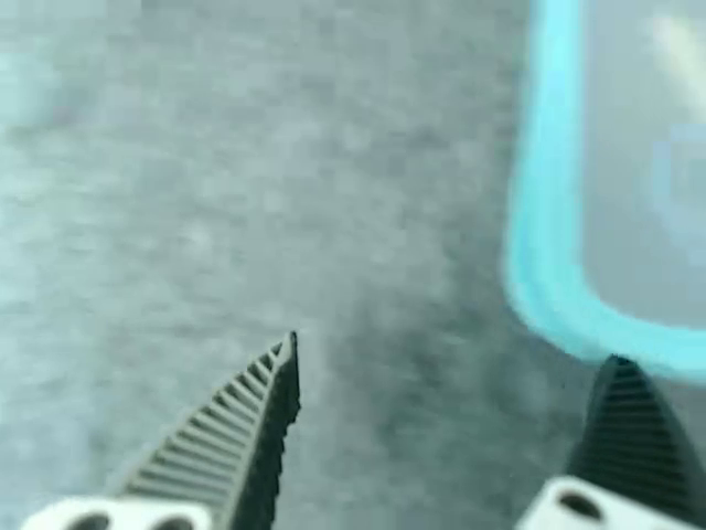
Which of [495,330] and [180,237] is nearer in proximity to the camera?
[495,330]

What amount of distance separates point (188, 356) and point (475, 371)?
0.304 feet

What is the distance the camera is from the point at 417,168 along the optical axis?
17.2 cm

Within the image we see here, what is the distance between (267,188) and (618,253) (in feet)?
0.388

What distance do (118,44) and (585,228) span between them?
194 mm

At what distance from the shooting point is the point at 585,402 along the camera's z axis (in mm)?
144

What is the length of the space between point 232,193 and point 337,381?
77 millimetres

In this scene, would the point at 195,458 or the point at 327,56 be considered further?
the point at 327,56

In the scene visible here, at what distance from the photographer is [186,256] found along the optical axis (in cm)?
17.5

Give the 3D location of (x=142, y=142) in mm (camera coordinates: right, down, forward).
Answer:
(-80, -48, 192)

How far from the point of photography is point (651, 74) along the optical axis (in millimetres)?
172

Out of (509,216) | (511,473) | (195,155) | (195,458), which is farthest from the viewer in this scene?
(195,155)

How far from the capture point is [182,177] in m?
0.185

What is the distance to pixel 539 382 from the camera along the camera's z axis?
5.78 inches

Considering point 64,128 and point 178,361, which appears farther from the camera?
point 64,128

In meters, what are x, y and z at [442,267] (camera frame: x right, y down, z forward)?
(0.030, 0.000, 0.161)

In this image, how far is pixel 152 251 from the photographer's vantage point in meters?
0.178

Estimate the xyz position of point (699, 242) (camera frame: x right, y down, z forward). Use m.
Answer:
(0.108, -0.008, 0.154)

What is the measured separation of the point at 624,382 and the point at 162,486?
0.287ft

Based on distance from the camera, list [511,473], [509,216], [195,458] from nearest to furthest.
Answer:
1. [195,458]
2. [511,473]
3. [509,216]

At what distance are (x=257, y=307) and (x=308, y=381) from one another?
0.030 metres

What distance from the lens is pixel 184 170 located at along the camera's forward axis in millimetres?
186

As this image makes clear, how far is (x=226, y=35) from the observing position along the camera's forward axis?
20.0 centimetres
